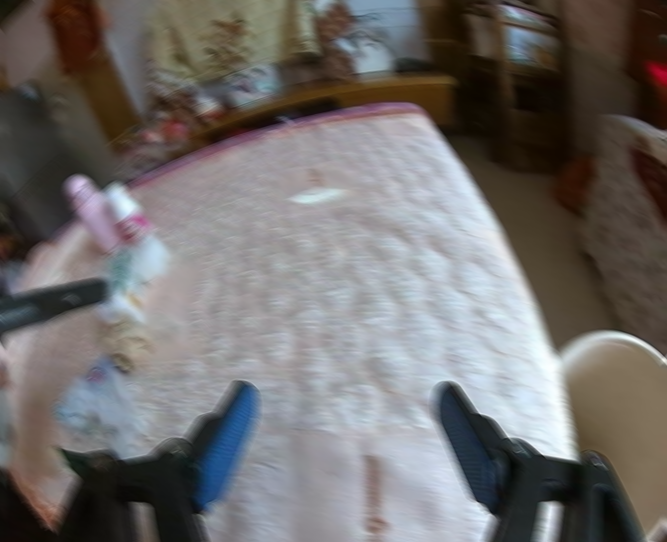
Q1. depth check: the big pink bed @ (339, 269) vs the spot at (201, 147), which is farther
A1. The spot at (201, 147), it's more distant.

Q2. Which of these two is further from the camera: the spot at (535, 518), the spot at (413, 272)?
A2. The spot at (413, 272) is the farther one.

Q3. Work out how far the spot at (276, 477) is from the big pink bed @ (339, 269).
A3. Straight line: 6.9 in.

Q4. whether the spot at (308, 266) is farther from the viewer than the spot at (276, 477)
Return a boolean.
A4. true

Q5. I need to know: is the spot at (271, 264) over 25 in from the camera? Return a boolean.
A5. false

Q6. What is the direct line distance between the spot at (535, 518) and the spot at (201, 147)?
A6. About 63.8 in, straight-line.

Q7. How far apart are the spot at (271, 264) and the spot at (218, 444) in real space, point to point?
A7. I get 8.9 in.

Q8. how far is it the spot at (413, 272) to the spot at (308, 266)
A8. Around 3.8 in, point to point.

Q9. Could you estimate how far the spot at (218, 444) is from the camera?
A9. Roughly 2.8 in.

